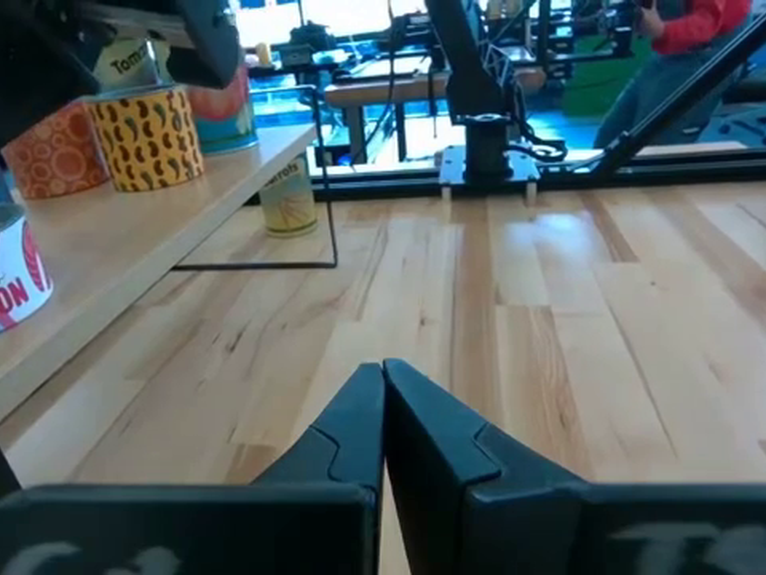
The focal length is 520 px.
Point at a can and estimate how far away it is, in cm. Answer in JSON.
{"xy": [142, 120], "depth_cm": 31.4}
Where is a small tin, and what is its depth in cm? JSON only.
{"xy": [224, 111], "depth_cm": 39.1}
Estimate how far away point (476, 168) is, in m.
0.680
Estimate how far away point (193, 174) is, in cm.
34.6
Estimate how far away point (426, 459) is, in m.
0.072
